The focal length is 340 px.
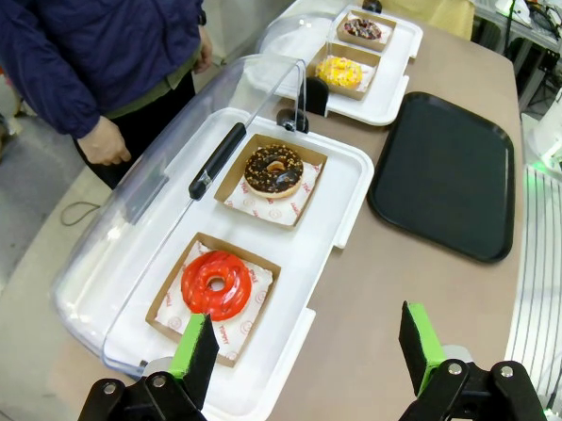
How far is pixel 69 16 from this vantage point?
1.433 ft

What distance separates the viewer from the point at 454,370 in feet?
0.279

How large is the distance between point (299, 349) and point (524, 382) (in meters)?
0.345

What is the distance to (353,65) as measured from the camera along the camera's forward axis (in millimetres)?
664

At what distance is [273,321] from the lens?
0.427m

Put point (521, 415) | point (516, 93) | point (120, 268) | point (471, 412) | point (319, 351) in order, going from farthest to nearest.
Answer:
1. point (516, 93)
2. point (319, 351)
3. point (120, 268)
4. point (471, 412)
5. point (521, 415)

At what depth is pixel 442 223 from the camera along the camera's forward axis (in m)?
0.507

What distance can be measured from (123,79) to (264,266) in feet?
1.540

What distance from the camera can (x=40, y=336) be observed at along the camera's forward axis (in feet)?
4.086

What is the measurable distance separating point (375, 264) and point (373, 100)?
34.8 cm

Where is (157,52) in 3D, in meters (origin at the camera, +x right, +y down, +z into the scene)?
(-0.253, -0.324, 0.617)

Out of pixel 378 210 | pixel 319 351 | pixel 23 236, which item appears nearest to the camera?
pixel 319 351

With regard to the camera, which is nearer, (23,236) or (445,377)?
(445,377)

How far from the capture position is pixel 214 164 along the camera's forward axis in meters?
0.312

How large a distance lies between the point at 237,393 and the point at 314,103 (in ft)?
1.619

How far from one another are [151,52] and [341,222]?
498 mm

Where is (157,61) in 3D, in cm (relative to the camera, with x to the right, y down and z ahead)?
(-25.6, -30.8, 63.0)

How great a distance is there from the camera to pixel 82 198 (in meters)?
1.639

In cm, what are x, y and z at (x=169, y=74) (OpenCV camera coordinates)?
(-24.3, -29.6, 67.9)

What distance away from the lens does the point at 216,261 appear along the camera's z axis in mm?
433

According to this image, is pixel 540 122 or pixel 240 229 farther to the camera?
pixel 540 122

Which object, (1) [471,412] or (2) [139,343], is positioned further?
(2) [139,343]

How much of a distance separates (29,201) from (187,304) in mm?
1844
